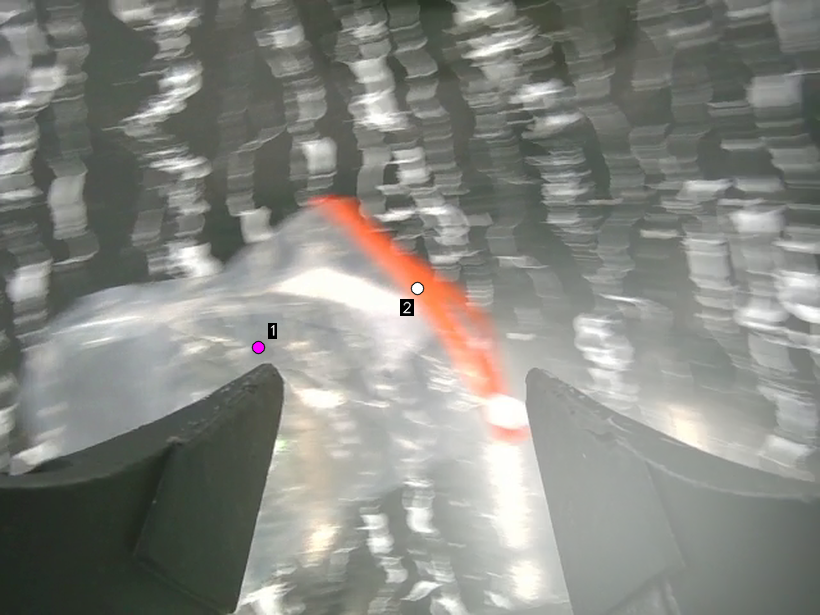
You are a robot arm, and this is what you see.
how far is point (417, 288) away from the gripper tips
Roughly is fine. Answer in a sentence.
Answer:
Point (417, 288) sits 237 mm from the gripper's fingertips.
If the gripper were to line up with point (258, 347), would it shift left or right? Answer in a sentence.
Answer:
For alignment with point (258, 347), the direction of travel is left.
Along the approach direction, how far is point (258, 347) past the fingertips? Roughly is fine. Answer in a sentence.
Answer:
The remaining forward travel before the fingers are even with point (258, 347) is 141 mm.
